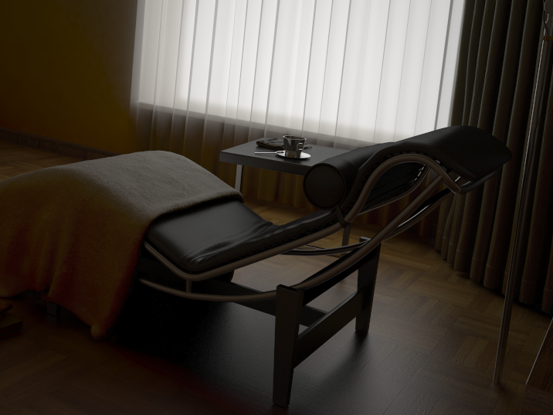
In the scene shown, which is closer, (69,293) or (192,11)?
(69,293)

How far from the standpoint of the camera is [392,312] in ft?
8.95

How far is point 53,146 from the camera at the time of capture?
4.97 metres

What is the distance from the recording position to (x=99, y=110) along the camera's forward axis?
471 centimetres

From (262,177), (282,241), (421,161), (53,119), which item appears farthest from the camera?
(53,119)

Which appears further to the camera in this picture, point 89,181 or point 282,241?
point 89,181

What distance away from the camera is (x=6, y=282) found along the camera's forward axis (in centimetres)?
249

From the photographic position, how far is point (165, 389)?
2.02 meters

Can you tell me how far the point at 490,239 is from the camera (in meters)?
3.07

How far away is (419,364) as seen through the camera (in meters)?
2.33

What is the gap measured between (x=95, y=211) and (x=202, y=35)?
215cm

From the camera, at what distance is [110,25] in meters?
4.53

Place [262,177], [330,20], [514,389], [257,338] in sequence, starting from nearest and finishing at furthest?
1. [514,389]
2. [257,338]
3. [330,20]
4. [262,177]

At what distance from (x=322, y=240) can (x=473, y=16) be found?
1326mm

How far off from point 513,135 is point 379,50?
100cm

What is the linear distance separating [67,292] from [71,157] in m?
2.75

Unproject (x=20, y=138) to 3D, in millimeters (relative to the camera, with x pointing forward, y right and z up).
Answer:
(5130, -1948, 520)

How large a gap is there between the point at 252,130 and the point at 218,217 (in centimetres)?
164

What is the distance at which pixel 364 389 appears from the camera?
214 cm

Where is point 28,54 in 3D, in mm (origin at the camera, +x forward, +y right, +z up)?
(4955, -1853, 1134)

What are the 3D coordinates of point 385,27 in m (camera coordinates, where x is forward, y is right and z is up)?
(3.55, 0.58, 0.95)

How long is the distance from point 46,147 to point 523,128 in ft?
11.4

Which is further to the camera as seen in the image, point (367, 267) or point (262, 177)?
point (262, 177)
